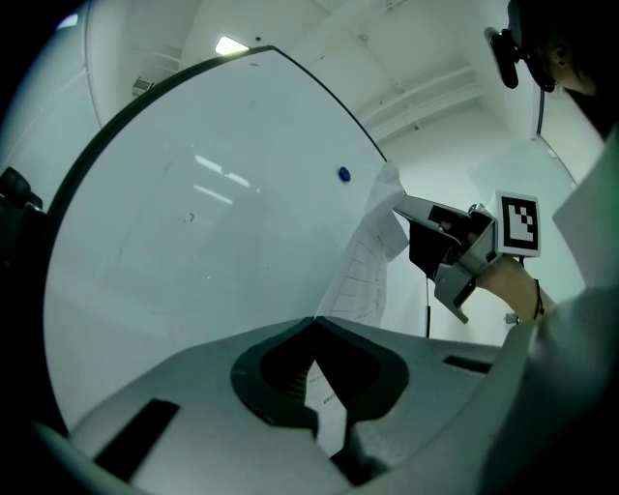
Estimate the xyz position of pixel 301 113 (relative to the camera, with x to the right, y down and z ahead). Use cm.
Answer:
(-1.7, -24.2, 21.1)

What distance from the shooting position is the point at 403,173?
168.0cm

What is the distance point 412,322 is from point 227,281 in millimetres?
617

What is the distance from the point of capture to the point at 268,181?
14.7 centimetres

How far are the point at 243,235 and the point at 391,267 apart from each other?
34.3 centimetres

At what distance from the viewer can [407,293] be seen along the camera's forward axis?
1.378ft

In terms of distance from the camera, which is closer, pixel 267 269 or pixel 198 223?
pixel 198 223

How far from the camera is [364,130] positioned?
444 millimetres

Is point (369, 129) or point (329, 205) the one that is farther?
point (369, 129)

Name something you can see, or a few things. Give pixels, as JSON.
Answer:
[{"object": "sheet", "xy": [373, 255]}]

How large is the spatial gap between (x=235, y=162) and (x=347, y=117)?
45.4cm

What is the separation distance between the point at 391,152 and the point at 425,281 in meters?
2.13

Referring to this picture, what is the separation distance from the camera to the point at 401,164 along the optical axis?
171.9 centimetres

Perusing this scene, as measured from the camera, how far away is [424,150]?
1505 millimetres

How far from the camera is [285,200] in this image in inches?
6.20

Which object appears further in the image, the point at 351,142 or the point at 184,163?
the point at 351,142

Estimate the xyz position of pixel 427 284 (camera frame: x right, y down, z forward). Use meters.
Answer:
(0.719, 0.237, 0.748)

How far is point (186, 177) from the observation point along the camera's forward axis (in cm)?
9.3
